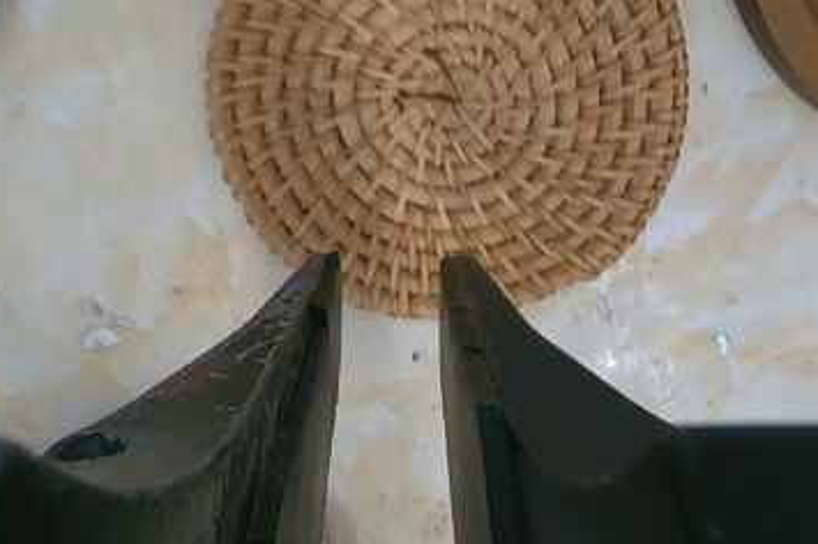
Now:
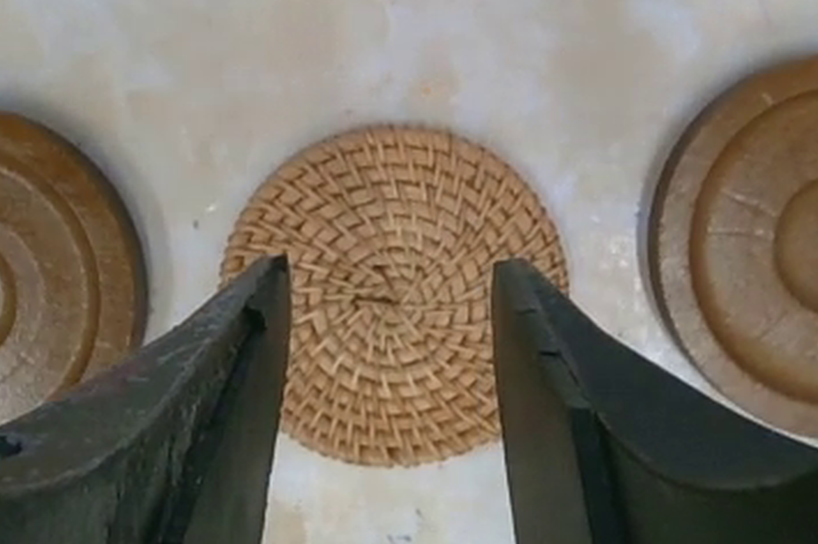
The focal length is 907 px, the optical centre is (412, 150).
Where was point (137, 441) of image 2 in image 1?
on the gripper
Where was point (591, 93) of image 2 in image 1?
out of view
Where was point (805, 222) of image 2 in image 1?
out of view
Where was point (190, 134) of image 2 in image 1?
out of view
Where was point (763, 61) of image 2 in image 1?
out of view
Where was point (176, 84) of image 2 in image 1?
out of view
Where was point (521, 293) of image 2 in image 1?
on the gripper
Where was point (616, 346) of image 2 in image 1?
on the gripper
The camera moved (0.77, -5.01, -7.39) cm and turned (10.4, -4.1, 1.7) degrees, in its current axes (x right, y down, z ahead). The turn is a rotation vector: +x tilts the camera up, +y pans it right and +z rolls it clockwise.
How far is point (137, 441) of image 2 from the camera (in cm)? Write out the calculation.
Match in image 1: it moves with the camera, so can't triangulate
Depth ≈ 7.5 cm
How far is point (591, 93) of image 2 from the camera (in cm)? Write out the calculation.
Match in image 1: out of view, so can't triangulate
Depth ≈ 26.1 cm
